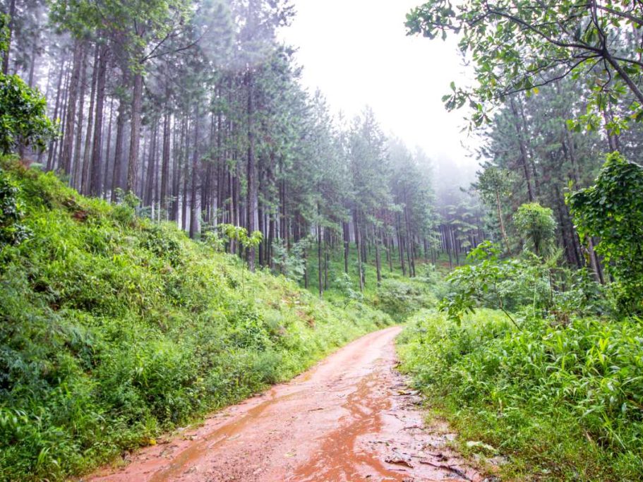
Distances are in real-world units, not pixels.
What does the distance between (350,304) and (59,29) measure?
826 inches

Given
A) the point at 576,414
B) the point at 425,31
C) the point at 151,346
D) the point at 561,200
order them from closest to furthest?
1. the point at 576,414
2. the point at 425,31
3. the point at 151,346
4. the point at 561,200

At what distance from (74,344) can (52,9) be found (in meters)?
12.7

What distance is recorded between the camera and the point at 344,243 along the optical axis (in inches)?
1351

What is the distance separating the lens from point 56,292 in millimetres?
6814

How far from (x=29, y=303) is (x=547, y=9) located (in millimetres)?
9006

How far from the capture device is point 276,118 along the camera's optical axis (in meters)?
18.9

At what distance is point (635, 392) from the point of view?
11.4 ft

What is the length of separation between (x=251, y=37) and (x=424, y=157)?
46867mm

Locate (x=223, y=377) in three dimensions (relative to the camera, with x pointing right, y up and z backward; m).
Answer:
(-2.05, -2.84, -7.14)

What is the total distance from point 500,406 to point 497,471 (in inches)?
51.0

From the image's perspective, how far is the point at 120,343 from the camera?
654cm

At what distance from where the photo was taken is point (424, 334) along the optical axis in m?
10.9

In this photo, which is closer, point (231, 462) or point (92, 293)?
point (231, 462)

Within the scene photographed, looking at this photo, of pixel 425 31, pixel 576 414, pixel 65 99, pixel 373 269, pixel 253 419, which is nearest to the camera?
pixel 576 414

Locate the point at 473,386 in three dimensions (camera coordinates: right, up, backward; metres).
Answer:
(2.23, -2.13, -5.08)

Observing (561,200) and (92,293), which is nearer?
(92,293)

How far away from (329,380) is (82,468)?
5268mm

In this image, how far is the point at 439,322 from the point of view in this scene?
951 cm

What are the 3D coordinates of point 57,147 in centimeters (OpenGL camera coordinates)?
(-2364, 841, -3037)

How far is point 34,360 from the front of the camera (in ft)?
16.0

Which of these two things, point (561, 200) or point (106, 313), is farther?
point (561, 200)

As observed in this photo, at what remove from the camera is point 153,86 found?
1927 cm
